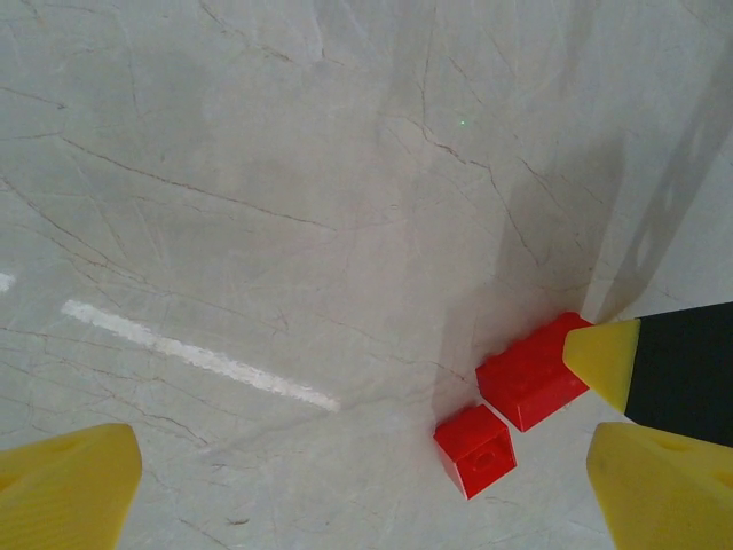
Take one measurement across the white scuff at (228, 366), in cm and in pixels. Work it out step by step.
Physical size ≈ 11.3 cm
Endpoints: (64, 306), (337, 407)
Size in the image = √((337 − 64)² + (407 − 306)²) = 291 px
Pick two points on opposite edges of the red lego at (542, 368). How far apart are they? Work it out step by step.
Physical size ≈ 3.5 cm
Endpoints: (524, 339), (564, 403)
Size in the image = √((564 − 524)² + (403 − 339)²) = 75 px
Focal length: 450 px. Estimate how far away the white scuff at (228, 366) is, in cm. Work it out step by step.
Distance = focal length × physical size / size in the image = 450 × 11.3 / 291 = 17.5 cm
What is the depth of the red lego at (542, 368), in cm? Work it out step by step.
Distance = focal length × physical size / size in the image = 450 × 3.5 / 75 = 21.0 cm
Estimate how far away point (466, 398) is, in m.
0.231
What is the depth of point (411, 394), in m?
0.215
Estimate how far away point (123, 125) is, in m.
0.131
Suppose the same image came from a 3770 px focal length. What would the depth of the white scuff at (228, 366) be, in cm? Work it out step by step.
Distance = focal length × physical size / size in the image = 3770 × 11.3 / 291 = 146.4 cm
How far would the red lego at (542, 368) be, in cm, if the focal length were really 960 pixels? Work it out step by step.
Distance = focal length × physical size / size in the image = 960 × 3.5 / 75 = 44.8 cm
